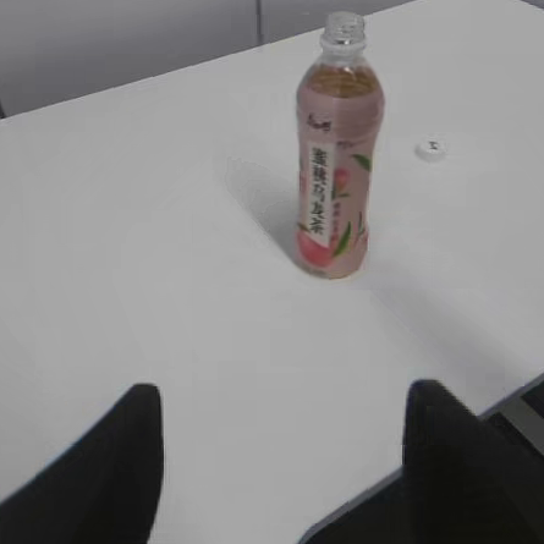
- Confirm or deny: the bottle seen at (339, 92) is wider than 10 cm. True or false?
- False.
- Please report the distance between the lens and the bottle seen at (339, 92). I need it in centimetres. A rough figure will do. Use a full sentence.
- The distance between the lens and the bottle seen at (339, 92) is 39 cm.
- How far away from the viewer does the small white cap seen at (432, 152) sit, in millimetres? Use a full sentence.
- The camera is separated from the small white cap seen at (432, 152) by 610 mm.
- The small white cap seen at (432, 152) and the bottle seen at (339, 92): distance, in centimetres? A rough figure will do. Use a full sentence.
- A string stretched from the small white cap seen at (432, 152) to the bottle seen at (339, 92) would measure 25 cm.
